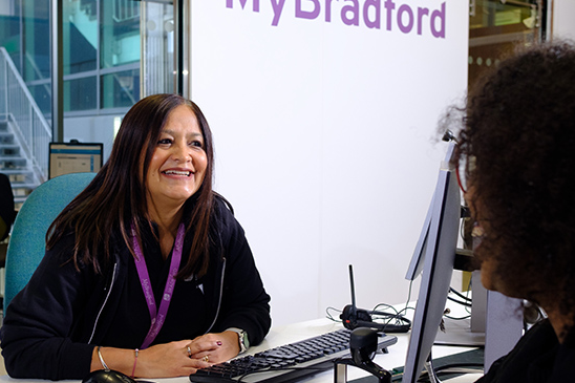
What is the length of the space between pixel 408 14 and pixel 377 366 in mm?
3423

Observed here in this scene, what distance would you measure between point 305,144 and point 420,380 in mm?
2526

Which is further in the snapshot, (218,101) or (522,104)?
(218,101)

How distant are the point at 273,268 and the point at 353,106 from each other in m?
1.07

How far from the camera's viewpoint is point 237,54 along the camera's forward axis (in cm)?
340

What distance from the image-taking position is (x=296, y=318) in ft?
11.9

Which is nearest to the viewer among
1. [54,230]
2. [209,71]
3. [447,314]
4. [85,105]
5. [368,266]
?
[54,230]

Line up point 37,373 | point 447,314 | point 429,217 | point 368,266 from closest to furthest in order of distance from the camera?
point 429,217, point 37,373, point 447,314, point 368,266

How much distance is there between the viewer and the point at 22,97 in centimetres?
610

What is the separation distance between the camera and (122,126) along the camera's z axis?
179 cm

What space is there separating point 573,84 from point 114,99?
6034mm

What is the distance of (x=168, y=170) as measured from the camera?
176 centimetres

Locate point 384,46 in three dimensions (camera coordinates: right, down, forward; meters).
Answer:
(0.58, -0.87, 4.00)

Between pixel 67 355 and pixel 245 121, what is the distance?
220cm

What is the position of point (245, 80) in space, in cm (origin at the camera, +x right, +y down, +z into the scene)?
(-22, -58, 343)

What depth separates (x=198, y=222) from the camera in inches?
70.0

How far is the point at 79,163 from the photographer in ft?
13.4

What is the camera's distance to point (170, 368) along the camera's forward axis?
1412 mm

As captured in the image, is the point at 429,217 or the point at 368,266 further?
the point at 368,266

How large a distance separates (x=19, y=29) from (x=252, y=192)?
11.9 feet

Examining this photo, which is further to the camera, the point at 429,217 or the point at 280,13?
the point at 280,13

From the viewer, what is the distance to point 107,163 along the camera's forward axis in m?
1.77

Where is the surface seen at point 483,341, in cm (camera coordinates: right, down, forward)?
(49, 38, 168)
